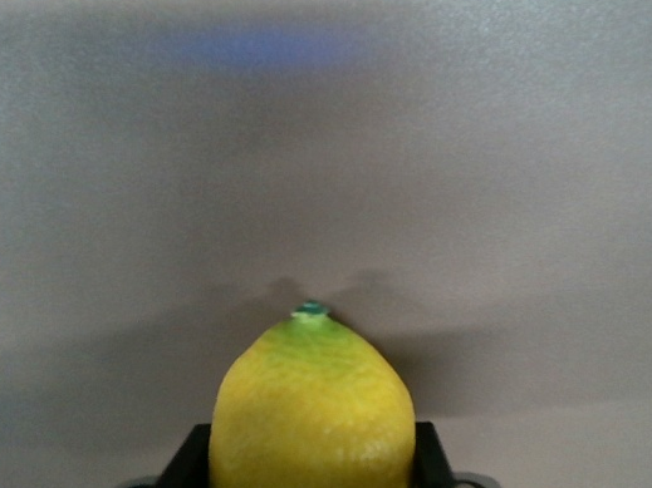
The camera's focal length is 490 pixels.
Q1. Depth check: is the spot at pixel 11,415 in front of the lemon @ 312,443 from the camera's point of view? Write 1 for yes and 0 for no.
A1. 0

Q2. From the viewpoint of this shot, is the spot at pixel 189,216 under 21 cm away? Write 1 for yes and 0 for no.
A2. 1

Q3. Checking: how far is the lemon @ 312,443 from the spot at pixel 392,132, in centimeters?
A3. Roughly 8.5 cm.

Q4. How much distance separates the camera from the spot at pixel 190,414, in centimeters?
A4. Roughly 17.5 cm.

